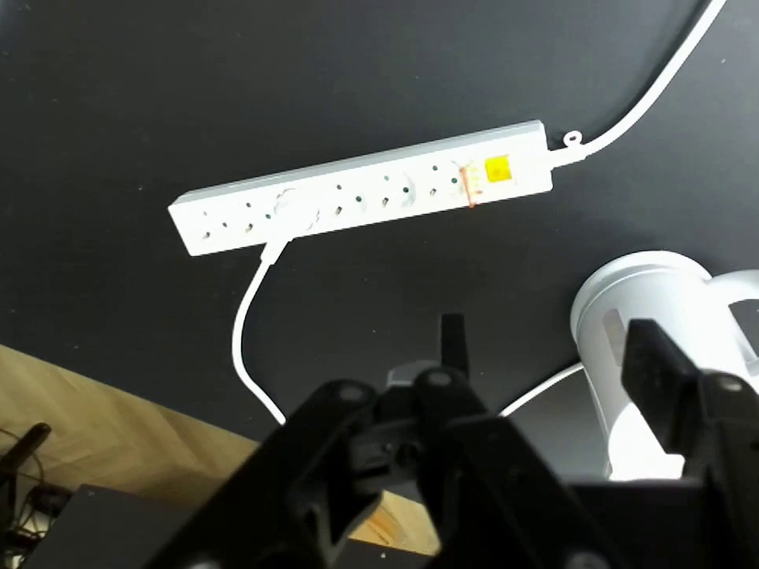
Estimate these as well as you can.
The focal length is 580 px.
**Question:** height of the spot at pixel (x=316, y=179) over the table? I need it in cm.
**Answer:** 3.2 cm

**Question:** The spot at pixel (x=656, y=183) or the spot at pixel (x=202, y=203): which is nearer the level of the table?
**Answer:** The spot at pixel (x=656, y=183)

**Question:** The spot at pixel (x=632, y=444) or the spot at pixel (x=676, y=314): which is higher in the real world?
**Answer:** The spot at pixel (x=632, y=444)

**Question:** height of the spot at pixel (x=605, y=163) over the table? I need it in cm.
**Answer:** 0.0 cm

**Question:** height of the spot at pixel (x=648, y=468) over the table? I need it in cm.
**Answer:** 18.1 cm

